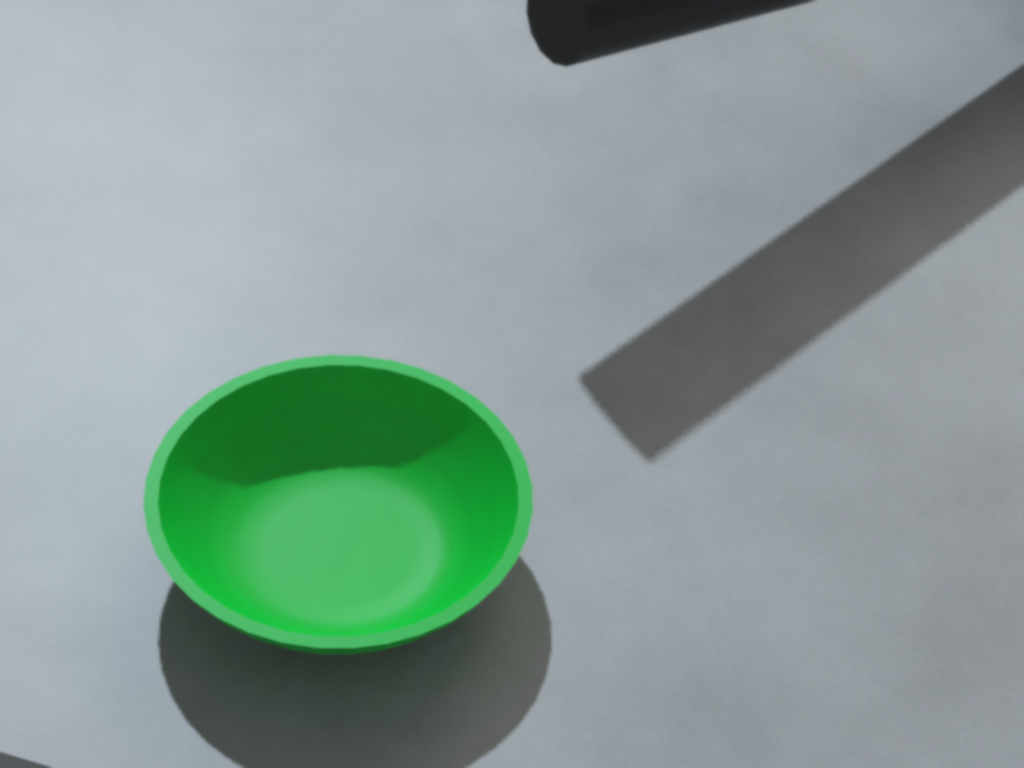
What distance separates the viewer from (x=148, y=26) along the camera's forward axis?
28.84 inches

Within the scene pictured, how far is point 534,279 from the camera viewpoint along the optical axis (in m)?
0.68

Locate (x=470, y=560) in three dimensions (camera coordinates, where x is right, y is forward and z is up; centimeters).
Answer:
(-0.9, 60.5, -3.7)

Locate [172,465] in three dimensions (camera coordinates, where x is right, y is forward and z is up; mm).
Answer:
(-72, 606, -17)

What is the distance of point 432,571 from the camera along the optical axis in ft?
1.99

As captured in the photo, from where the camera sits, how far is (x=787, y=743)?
58.6cm

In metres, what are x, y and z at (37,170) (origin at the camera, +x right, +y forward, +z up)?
(-0.115, 0.694, 0.052)

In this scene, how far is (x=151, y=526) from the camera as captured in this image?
1.940 feet

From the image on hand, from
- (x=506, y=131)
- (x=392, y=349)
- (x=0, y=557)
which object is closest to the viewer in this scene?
(x=0, y=557)

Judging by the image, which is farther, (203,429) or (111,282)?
(111,282)

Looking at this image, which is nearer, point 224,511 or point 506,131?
point 224,511

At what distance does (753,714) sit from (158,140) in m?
0.22

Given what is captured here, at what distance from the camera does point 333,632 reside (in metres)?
0.59

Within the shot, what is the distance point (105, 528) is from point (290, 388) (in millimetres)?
50

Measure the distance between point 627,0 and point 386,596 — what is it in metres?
0.14

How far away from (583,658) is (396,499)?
0.06 meters

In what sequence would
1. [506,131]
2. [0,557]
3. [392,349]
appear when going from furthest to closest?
[506,131], [392,349], [0,557]

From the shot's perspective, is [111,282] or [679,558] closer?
[679,558]

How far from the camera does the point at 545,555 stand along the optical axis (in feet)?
2.03

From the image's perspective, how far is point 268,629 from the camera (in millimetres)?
574

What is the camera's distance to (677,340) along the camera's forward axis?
66.4 centimetres

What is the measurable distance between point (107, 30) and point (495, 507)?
0.642 ft

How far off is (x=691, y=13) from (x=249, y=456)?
0.14 m
